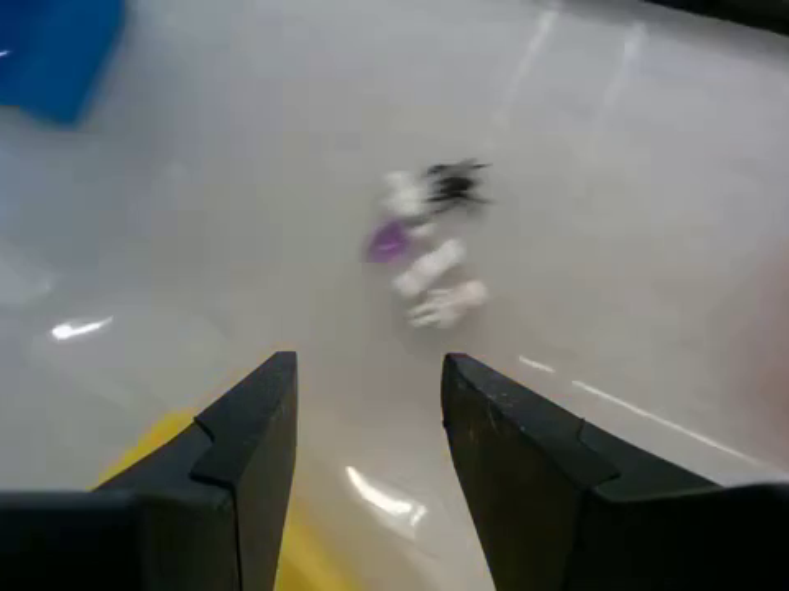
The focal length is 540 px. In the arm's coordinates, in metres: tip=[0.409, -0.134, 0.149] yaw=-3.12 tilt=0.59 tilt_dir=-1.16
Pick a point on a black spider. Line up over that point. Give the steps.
Black spider: at (454, 178)
Where the gripper would land: (435, 387)
Offset right in the picture ≈ 0.013 m
Offset up in the picture ≈ 0.102 m
Picture right, in the arm's axes = (cos(yaw), sin(yaw)) = (cos(-3.12), sin(-3.12)) = (-1.000, -0.022)
Picture up, in the arm's axes = (-sin(yaw), cos(yaw)) = (0.022, -1.000)
Move = offset right * picture right + offset up * picture up = 0.013 * (-1.000, -0.022) + 0.102 * (0.022, -1.000) = (-0.011, -0.102) m
New position = tip + move = (0.409, -0.134) + (-0.011, -0.102) = (0.398, -0.236) m
Length of the move = sqrt((-0.011)^2 + (-0.102)^2) = 0.103 m
Lined up to begin with (within 0.02 m)? 0.103 >= 0.02, so no
